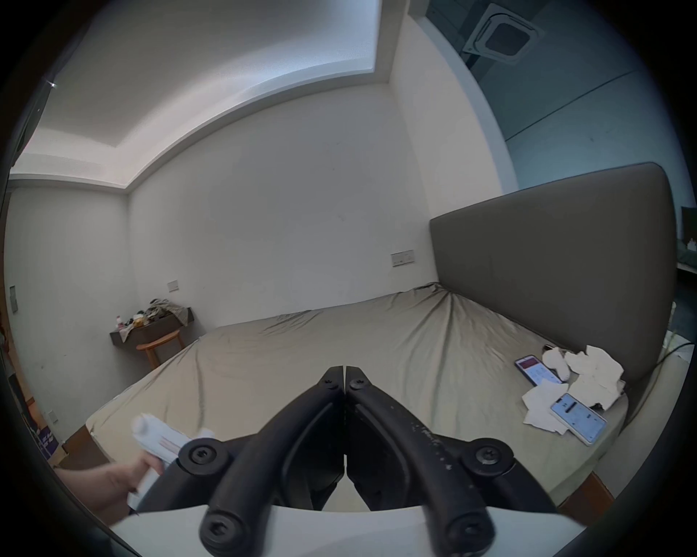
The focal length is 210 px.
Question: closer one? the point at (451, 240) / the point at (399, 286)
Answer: the point at (451, 240)

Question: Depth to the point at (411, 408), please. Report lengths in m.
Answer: approximately 0.44 meters

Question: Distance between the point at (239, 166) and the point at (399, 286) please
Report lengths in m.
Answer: approximately 1.68 meters

